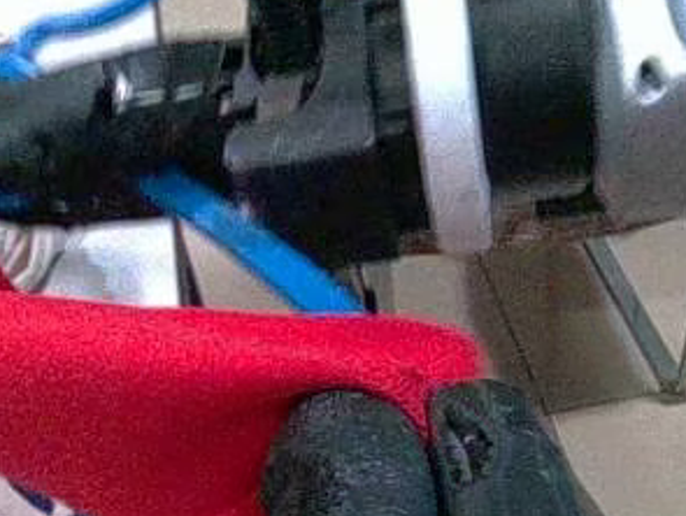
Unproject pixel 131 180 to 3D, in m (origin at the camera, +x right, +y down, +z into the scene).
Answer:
(-0.047, -0.017, 0.210)

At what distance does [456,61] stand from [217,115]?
5.2cm

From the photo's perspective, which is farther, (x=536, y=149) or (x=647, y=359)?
(x=647, y=359)

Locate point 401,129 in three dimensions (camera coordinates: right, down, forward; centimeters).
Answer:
(1.1, -2.4, 18.1)

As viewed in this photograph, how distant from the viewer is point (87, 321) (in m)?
0.110

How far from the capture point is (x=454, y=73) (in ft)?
0.582

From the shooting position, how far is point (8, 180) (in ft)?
0.707

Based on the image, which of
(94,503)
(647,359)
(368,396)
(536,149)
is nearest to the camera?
(368,396)

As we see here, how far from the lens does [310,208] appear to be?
187mm

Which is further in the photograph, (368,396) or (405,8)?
(405,8)

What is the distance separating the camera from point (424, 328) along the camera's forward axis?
0.098 meters

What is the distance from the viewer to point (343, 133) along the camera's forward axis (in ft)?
0.588

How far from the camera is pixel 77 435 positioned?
0.110m

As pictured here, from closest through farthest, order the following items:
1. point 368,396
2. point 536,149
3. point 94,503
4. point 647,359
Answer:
point 368,396 → point 94,503 → point 536,149 → point 647,359

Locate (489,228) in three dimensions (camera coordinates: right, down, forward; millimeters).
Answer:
(29, -5, 191)

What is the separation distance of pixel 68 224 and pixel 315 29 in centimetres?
7.9

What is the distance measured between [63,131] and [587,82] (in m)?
0.110

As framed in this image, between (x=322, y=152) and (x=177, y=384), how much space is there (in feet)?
0.288

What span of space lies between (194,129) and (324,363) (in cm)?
12.0

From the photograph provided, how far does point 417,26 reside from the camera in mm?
181

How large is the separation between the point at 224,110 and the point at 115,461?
0.103m

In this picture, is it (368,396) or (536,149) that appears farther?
(536,149)

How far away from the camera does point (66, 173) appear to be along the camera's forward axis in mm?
212
